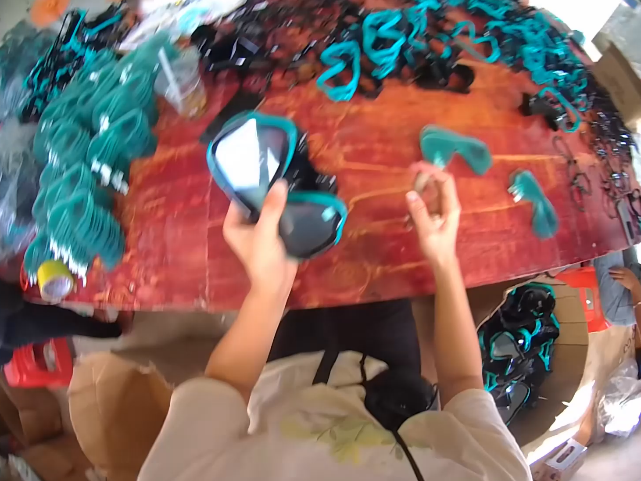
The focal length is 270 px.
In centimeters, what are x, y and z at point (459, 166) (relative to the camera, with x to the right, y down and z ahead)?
(27.4, -14.7, 47.1)

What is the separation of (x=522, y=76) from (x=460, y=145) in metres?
0.509

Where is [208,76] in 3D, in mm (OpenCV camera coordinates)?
(-260, -377, 499)

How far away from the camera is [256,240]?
10.14 inches

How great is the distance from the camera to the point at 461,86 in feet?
1.681

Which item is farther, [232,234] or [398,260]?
[398,260]

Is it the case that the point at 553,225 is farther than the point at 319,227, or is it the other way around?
the point at 553,225

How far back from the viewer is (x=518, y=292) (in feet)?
2.059

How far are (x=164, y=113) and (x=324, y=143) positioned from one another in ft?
1.305

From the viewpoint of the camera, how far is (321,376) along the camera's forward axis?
1.367 feet

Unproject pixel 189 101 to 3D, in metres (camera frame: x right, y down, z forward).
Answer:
(-0.279, -0.295, 0.470)

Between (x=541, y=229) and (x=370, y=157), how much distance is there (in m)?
0.406

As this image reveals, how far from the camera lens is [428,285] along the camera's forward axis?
42.7 centimetres

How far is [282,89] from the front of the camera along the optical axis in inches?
20.43

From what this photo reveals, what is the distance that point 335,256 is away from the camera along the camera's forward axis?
43.5 centimetres

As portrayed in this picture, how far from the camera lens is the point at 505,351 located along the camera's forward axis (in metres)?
0.572

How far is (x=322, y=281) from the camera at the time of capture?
424 millimetres

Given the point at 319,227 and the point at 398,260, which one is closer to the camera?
the point at 319,227

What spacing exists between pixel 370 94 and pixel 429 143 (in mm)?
170

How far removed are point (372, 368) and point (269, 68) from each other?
67.5 centimetres

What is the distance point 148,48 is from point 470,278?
847 millimetres
